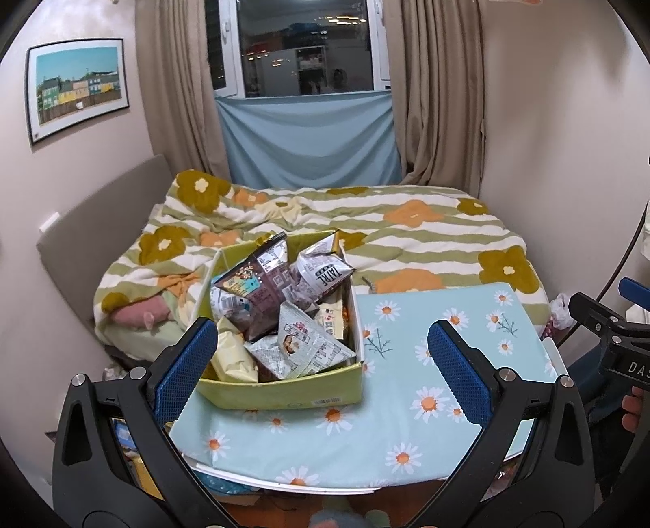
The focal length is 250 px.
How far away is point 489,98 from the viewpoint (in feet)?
3.499

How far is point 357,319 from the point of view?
1.059 feet

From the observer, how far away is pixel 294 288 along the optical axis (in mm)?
321

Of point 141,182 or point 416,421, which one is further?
point 141,182

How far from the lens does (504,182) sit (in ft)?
3.681

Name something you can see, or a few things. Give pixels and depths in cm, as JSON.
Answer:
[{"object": "green-striped flower blanket", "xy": [406, 240], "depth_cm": 97.7}, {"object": "light-blue daisy cloth", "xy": [406, 386], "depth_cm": 34.9}, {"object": "yellow-green cardboard box", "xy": [284, 396], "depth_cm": 28.3}]

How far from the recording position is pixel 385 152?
5.188ft

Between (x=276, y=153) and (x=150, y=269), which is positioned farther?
(x=276, y=153)

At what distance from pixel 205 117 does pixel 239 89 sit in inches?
12.63

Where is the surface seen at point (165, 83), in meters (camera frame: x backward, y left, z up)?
(-1.077, 0.992, 1.039)

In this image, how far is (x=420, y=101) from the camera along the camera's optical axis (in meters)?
1.132

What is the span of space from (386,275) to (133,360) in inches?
46.49

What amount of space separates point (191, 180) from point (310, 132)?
81.8 cm

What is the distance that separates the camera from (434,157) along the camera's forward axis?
4.411 ft

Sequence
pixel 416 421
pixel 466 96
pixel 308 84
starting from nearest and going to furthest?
pixel 416 421, pixel 466 96, pixel 308 84

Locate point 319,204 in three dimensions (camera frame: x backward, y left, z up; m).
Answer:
(-1.270, 0.020, 0.222)

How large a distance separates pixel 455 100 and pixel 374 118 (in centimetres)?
54.9

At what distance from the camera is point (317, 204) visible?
1.271 metres
